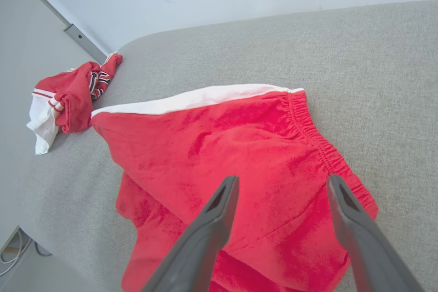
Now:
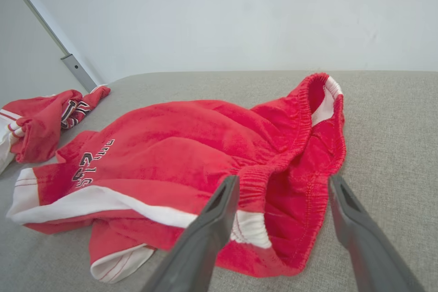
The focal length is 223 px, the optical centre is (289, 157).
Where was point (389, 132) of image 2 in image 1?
[381, 69]
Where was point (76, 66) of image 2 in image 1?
[79, 36]
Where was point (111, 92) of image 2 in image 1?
[123, 58]
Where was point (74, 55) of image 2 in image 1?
[75, 25]
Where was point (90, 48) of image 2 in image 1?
[88, 15]
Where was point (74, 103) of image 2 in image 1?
[95, 74]
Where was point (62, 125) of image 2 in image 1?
[91, 96]
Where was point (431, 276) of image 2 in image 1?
[404, 181]
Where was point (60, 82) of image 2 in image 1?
[69, 54]
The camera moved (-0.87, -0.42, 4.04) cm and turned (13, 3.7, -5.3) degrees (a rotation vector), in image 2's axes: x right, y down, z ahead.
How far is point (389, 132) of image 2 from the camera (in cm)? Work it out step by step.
In image 1: (381, 69)
Lens distortion: small
With the camera's turn undone = (381, 69) rotated by (-13, -3.7, 5.3) degrees = (365, 132)
Shift in x = 365 − 389 = -24 px
Pixels from centre = 365 − 289 = 76 px
Depth = (focal length × move right − pixels from centre × move ahead) / shift = (223 × (-0.87) − 76 × 4.04) / (-24) = (-194.01 − 307.04) / (-24) = -501.05 / (-24) = 20.9 cm
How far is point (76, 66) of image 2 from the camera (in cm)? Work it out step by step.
In image 1: (79, 36)
Lens distortion: too large to triangulate
Estimated depth ≈ 80.0 cm
